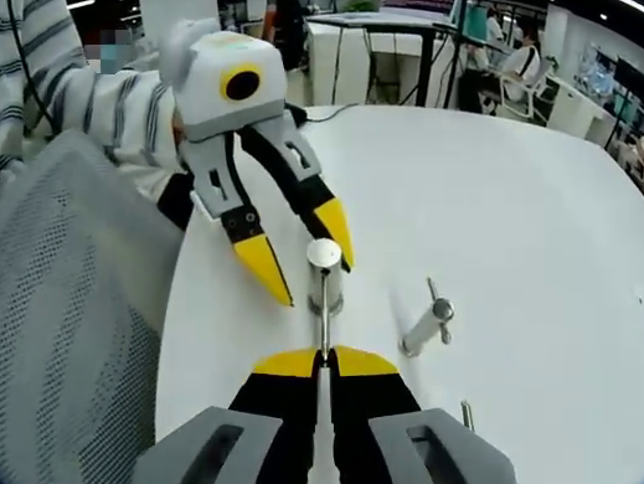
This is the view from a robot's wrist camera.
> Which is nearer in depth, the spot at pixel <348, 78> or the spot at pixel <288, 114>?
the spot at pixel <288, 114>
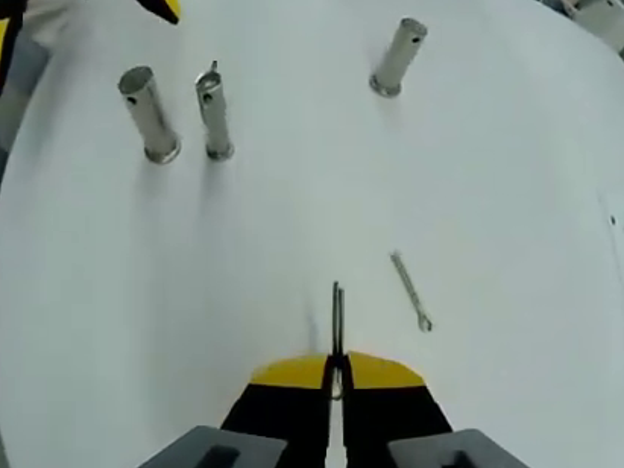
> Which is nearer in depth, the spot at pixel <527, 268> or the spot at pixel <56, 199>?
the spot at pixel <56, 199>
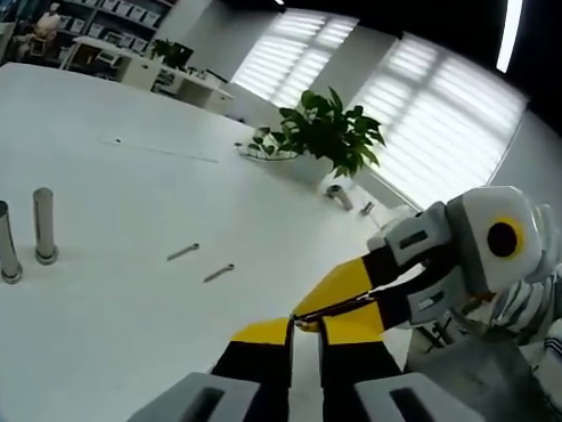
> Which is nearer in depth, the spot at pixel <433, 46> or the spot at pixel <464, 383>?
the spot at pixel <464, 383>
